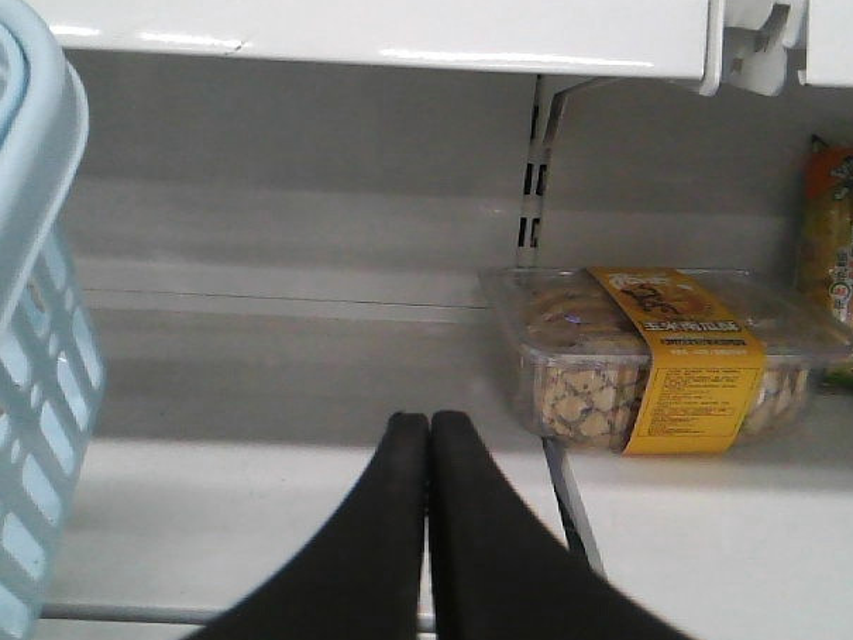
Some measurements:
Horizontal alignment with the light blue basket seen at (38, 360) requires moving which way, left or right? Left
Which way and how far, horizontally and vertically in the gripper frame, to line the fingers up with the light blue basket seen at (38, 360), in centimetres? Left 12.0 centimetres, down 2.5 centimetres
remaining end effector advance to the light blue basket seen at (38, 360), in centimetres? 9.1 centimetres
